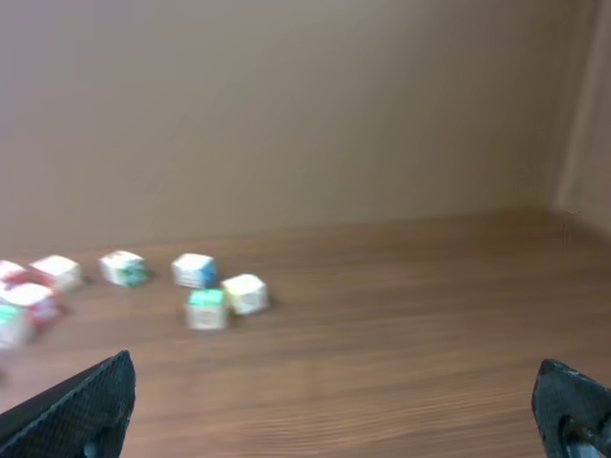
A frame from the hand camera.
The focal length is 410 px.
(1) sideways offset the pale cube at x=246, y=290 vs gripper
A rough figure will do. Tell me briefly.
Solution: It comes to 4 inches left.
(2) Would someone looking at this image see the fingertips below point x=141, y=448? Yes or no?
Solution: No.
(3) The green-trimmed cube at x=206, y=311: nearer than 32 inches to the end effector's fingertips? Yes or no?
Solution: yes
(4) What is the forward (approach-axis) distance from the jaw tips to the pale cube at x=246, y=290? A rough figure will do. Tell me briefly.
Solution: The pale cube at x=246, y=290: 12 inches.
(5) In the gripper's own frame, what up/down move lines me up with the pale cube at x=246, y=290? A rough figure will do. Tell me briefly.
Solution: Shift 7 inches down.
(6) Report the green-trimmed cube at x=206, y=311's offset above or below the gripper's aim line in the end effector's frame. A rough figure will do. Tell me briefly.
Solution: You'd move 7 inches down.
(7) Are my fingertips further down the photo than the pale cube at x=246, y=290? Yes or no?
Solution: Yes.
